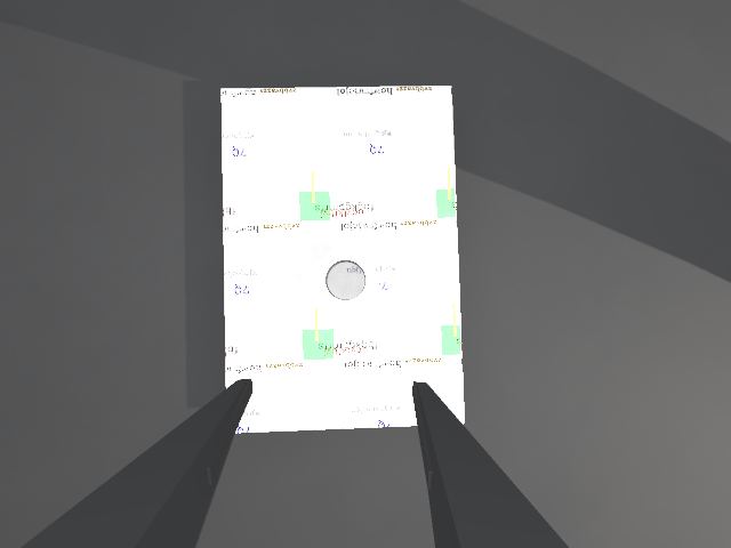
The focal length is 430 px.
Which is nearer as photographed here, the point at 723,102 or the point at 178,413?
the point at 178,413

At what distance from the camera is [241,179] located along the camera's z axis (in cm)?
28.1

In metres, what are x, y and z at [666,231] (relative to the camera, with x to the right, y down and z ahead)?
(0.222, -0.032, 0.315)

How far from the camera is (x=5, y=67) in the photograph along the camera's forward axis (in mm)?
304

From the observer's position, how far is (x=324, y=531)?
29.8 centimetres

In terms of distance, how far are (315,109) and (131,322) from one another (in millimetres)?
195

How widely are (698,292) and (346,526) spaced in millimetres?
306

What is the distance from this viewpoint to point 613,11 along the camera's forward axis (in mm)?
320

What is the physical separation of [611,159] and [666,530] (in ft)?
0.89

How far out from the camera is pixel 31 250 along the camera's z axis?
29.9cm

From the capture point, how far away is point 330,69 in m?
0.31

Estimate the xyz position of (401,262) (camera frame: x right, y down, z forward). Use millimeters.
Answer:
(24, -8, 283)

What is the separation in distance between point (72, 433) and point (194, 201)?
0.18 m

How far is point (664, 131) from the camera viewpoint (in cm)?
31.8

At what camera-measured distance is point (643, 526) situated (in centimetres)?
30.5

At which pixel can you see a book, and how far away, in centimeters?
[319,201], 28.2 centimeters

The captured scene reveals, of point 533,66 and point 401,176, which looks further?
point 533,66
